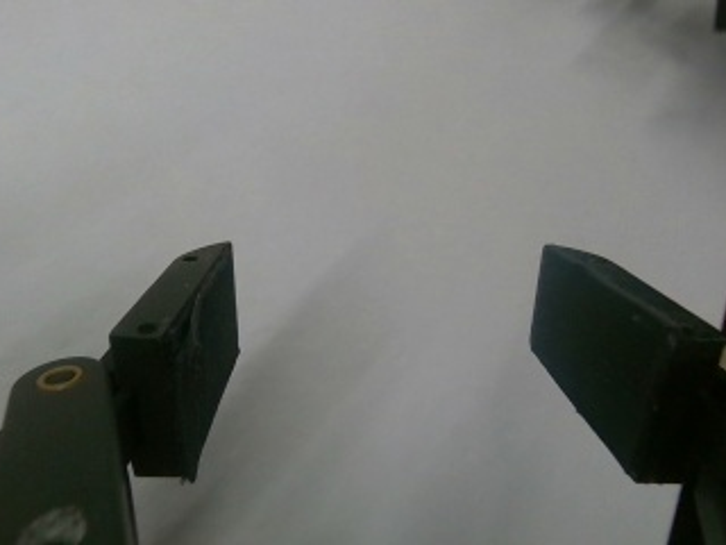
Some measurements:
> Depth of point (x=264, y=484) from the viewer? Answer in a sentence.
Point (x=264, y=484) lies at roughly 12.5 cm from the camera.
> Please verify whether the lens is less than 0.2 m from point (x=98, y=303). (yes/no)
Yes
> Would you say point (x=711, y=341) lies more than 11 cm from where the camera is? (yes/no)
No
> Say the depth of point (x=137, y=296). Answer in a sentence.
Looking through the camera, point (x=137, y=296) is about 13.9 cm away.
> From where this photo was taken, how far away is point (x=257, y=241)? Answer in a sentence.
The camera is separated from point (x=257, y=241) by 15.6 cm.
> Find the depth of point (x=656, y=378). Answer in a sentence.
Looking through the camera, point (x=656, y=378) is about 7.3 cm away.
